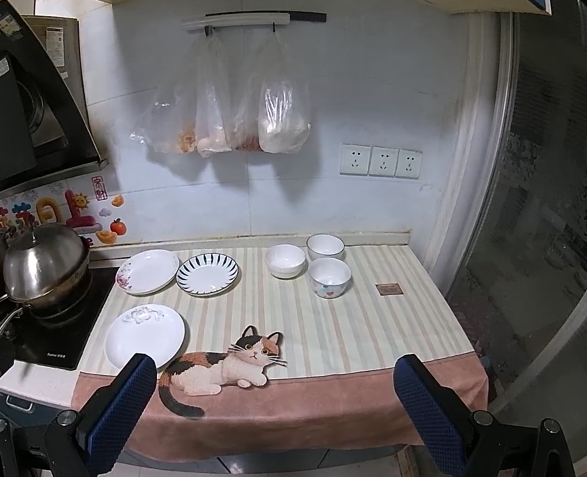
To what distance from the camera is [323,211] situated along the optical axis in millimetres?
914

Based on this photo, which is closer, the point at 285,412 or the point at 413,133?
the point at 285,412

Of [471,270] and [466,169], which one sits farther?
[471,270]

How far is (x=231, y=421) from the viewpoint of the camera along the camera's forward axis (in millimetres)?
459

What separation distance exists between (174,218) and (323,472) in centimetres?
118.4

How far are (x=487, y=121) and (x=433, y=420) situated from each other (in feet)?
2.741

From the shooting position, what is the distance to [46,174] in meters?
0.594

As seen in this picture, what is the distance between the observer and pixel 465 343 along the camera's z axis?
2.059 feet

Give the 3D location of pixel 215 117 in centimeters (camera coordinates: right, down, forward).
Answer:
(-17.7, -28.8, 61.3)

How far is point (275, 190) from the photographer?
2.801 ft

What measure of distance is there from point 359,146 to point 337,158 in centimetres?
7.7

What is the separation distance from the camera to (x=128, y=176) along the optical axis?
75.2 cm

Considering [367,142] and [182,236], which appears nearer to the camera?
[367,142]

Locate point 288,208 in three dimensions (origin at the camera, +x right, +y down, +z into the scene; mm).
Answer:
(-15, -95, 891)

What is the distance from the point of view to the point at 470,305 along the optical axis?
79.2 cm

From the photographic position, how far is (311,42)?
0.622 metres

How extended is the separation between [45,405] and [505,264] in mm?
1278
